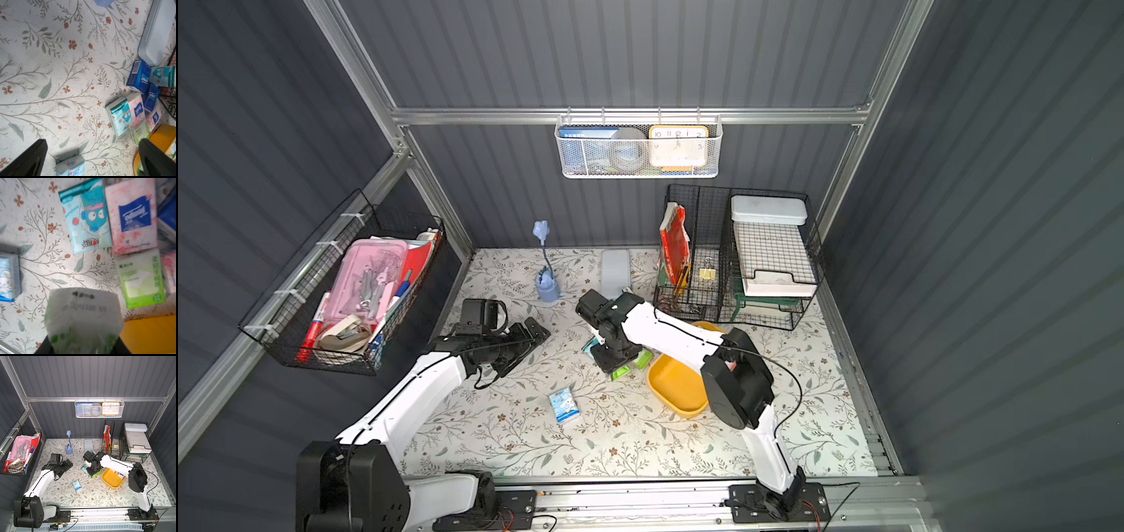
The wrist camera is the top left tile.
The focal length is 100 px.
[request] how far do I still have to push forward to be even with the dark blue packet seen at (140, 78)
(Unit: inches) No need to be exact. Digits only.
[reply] 7
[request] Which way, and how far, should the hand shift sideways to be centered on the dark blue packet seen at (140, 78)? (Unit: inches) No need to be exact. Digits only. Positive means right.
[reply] 5
